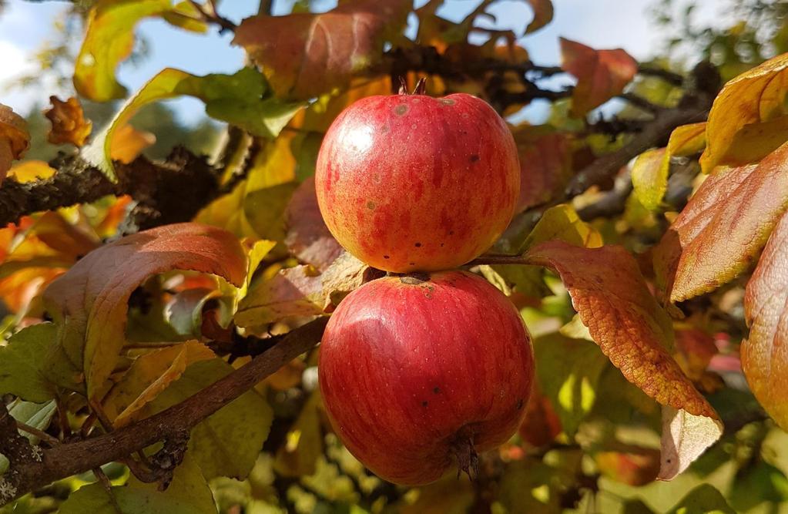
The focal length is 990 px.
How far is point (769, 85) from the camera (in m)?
0.295
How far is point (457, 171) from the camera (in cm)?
29.7
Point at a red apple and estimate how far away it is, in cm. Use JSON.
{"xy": [424, 374], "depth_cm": 28.4}
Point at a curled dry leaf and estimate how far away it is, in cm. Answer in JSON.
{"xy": [635, 340], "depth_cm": 28.7}
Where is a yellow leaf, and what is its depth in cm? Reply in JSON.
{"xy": [150, 379], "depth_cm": 32.4}
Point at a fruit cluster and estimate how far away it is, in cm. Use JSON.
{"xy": [422, 314], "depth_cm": 29.0}
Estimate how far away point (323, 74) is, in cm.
38.2
